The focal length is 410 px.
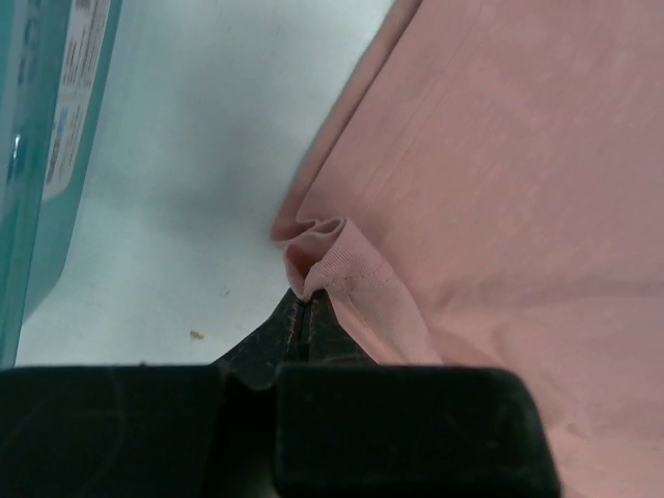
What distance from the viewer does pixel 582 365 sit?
20.3 centimetres

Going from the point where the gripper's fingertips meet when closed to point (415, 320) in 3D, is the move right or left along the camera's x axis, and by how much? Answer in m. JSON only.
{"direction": "right", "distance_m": 0.047}

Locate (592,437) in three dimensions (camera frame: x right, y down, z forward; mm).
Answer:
(145, 100, 217)

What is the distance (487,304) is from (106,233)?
178 millimetres

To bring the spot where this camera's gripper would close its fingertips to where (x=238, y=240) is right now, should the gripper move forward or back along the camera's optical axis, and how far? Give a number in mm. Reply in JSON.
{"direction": "forward", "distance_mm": 32}

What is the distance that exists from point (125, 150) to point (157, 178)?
0.055 ft

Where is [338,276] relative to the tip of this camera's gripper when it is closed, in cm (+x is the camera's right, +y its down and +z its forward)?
(1.1, -0.8, 0.5)

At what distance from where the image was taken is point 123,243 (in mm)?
183

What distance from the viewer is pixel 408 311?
0.18 metres

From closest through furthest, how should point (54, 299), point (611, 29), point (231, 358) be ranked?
point (231, 358)
point (611, 29)
point (54, 299)

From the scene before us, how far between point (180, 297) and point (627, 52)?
0.21 m

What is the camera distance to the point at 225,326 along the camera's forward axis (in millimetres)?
198

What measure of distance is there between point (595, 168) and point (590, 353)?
0.09m

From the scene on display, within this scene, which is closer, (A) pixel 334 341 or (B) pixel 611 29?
(A) pixel 334 341

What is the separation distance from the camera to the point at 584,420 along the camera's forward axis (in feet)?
0.70

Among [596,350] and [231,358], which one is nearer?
[231,358]

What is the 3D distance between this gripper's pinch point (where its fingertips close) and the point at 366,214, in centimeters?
4.9

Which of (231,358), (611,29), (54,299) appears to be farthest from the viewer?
(54,299)

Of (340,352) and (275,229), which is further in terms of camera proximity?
(275,229)

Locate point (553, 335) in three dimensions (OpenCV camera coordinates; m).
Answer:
(0.112, 0.040, 0.197)

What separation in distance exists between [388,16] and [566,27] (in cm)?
6.5

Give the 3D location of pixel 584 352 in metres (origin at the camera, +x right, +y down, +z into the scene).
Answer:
(0.130, 0.049, 0.200)

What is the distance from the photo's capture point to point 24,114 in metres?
0.10

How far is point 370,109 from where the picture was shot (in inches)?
6.26

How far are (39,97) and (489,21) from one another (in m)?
0.15

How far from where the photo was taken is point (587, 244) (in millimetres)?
180

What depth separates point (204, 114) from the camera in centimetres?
16.1
